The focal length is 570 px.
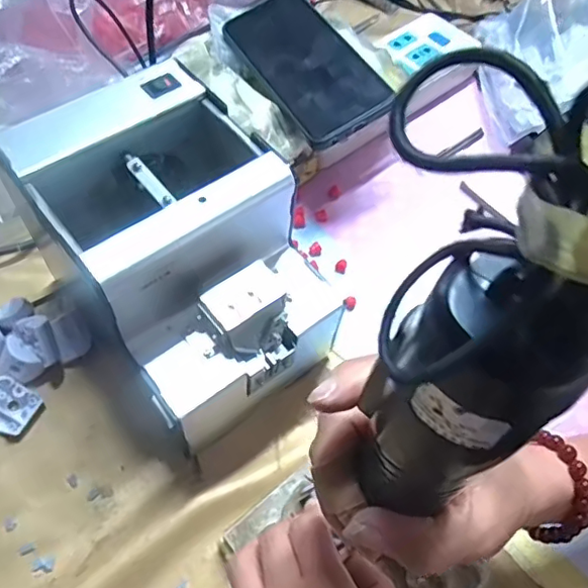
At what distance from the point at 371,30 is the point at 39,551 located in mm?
659

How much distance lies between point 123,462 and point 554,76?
559mm

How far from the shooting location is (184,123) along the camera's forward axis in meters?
0.354

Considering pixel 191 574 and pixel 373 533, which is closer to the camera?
pixel 373 533

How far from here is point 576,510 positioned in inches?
10.11

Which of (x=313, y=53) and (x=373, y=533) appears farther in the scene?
(x=313, y=53)

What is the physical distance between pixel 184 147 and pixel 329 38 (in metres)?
0.204

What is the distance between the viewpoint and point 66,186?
324mm

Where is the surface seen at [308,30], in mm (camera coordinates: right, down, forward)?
(13, -229, 496)

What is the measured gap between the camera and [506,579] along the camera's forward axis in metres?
0.342

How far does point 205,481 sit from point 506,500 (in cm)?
20.1

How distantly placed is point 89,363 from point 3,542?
0.124 meters

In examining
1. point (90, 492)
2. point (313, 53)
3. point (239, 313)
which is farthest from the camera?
point (313, 53)

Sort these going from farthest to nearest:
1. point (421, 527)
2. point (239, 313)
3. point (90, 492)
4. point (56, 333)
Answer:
point (56, 333)
point (90, 492)
point (239, 313)
point (421, 527)

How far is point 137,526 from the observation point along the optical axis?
345 mm

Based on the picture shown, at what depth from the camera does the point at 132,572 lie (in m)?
0.330

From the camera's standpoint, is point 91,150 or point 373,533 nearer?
point 373,533

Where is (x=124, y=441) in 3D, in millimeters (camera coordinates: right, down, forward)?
(-113, 98, 377)

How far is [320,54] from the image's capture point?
0.480 m

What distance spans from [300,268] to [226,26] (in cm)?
28.2

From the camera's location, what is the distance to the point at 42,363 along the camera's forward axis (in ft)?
1.242

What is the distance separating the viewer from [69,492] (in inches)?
14.02

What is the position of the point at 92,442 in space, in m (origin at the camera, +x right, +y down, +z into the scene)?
(-0.134, 0.098, 0.375)
